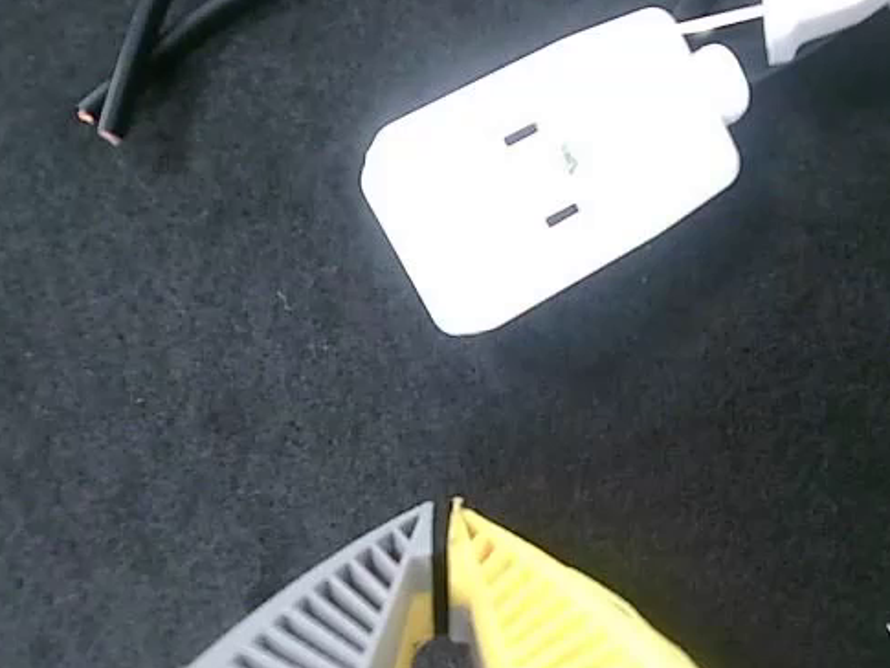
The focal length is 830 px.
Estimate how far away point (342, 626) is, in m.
0.098
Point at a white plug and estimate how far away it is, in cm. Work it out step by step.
Location: (518, 184)
Endpoints: (397, 250), (737, 62)
Size in pixels = √((737 - 397)² + (250 - 62)²) = 389 px
True size ≈ 5.4 cm
Distance from the camera = focal length · true size / size in pixels = 830 · 5.4 / 389 = 11.5 cm
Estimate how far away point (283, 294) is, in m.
0.141
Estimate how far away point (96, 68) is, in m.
0.148
